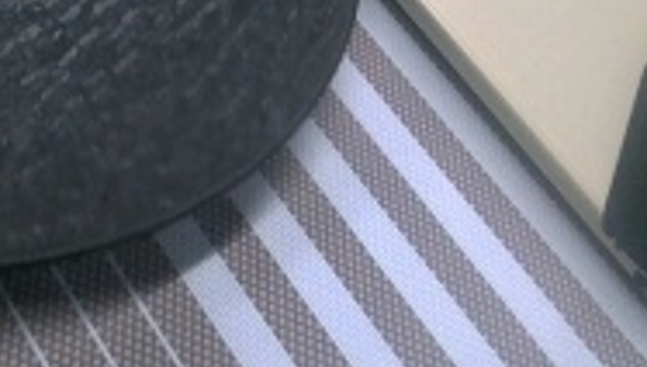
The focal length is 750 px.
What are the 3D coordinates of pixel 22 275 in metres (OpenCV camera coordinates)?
(-0.069, 0.021, 0.164)

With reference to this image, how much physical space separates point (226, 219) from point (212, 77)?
1.39 inches

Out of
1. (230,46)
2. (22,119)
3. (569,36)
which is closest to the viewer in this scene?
(22,119)

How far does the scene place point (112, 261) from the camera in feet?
0.567

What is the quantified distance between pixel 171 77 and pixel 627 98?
138mm

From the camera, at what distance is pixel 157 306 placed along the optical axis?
17.2cm

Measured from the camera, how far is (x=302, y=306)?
0.184 metres

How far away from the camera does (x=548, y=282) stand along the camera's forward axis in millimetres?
209

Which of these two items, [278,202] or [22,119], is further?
[278,202]

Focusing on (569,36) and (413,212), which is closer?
(413,212)

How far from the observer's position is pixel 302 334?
7.13 inches

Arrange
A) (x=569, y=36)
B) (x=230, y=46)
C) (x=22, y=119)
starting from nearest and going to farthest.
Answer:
(x=22, y=119) < (x=230, y=46) < (x=569, y=36)

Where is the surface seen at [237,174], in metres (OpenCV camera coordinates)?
(-0.020, -0.002, 0.167)

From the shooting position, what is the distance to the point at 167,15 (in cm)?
19.0

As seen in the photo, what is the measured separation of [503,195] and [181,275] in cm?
9.2

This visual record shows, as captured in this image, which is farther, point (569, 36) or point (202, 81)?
point (569, 36)

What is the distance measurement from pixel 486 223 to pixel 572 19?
79 mm

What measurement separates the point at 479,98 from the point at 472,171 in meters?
0.022

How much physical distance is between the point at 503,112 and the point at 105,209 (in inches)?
4.61

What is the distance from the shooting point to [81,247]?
14.8 cm

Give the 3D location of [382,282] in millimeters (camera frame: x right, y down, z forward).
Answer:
(14, 24, 193)

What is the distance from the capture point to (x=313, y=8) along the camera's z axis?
0.198 metres

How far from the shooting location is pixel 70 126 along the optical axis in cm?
16.8
